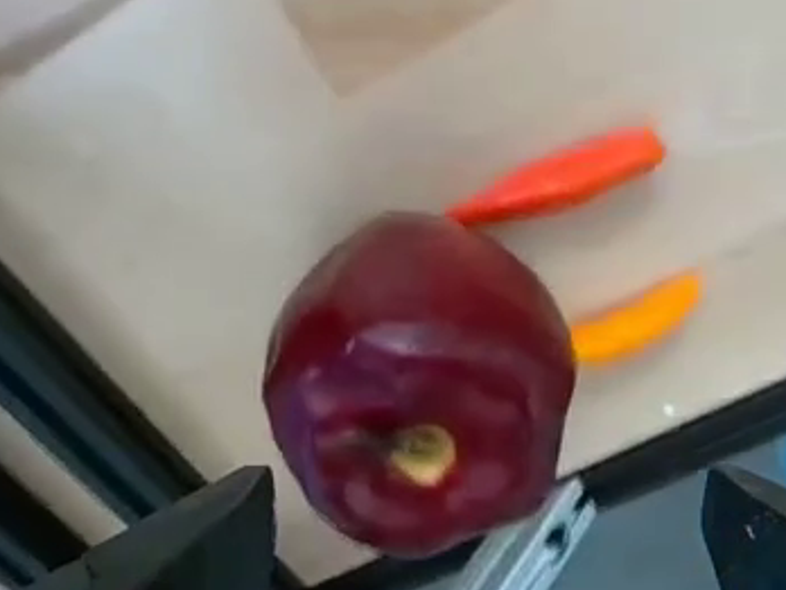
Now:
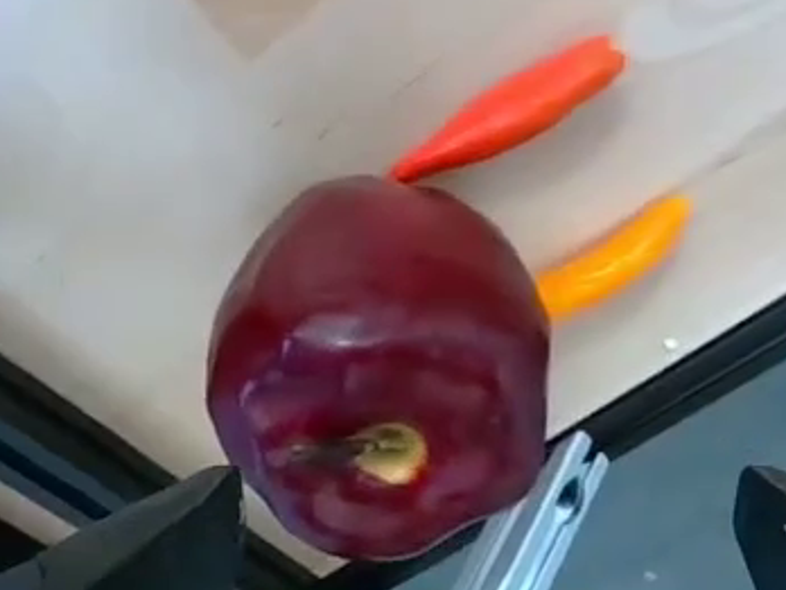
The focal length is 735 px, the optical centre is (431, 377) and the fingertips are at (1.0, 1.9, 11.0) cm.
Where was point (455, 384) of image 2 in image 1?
[492, 399]
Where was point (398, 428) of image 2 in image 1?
[435, 431]
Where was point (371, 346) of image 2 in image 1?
[425, 356]
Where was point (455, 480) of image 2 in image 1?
[475, 487]
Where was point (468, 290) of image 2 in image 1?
[512, 321]
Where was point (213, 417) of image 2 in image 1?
[267, 403]
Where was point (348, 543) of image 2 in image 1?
[370, 532]
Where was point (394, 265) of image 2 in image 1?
[452, 290]
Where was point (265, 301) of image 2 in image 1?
[335, 304]
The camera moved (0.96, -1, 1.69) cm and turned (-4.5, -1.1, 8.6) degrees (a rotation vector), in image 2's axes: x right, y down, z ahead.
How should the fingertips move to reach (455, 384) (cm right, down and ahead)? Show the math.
Match in image 1: (492, 399)
Lens distortion: small
Corrected for the turn = (492, 399) rotated by (4.5, 1.1, -8.6) degrees = (505, 331)
Parallax in y = 331 − 384 = -53 px
Pixels from centre = 331 − 377 = -46 px
Depth = (focal length × move down − pixels from centre × move ahead) / parallax = (735 × (-1) − (-46) × 1.69) / (-53) = (-735 − (-77.74)) / (-53) = -657.26 / (-53) = 12.4 cm
Right of the camera = (x − centre x) × depth / focal length = (455 − 431) × 12.4 / 735 = 0.4 cm
Down from the camera = (y − centre y) × depth / focal length = (384 − 377) × 12.4 / 735 = 0.1 cm
Offset = (right, down, depth) − fingertips = (0.4, 0.1, 12.4) − (1.0, 1.9, 11.0) = (-0.6, -1.8, 1.4) cm
Between the fingers? no
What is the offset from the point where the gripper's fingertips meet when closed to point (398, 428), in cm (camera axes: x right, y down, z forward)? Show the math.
Match in image 1: (435, 431)
Lens distortion: small
Corrected for the turn = (435, 431) rotated by (4.5, 1.1, -8.6) degrees = (453, 371)
Parallax in y = 371 − 428 = -57 px
Pixels from centre = 371 − 377 = -6 px
Depth = (focal length × move down − pixels from centre × move ahead) / parallax = (735 × (-1) − (-6) × 1.69) / (-57) = (-735 − (-10.14)) / (-57) = -724.86 / (-57) = 12.7 cm
Right of the camera = (x − centre x) × depth / focal length = (398 − 431) × 12.7 / 735 = -0.6 cm
Down from the camera = (y − centre y) × depth / focal length = (428 − 377) × 12.7 / 735 = 0.9 cm
Offset = (right, down, depth) − fingertips = (-0.6, 0.9, 12.7) − (1.0, 1.9, 11.0) = (-1.6, -1.0, 1.7) cm
Between the fingers? no
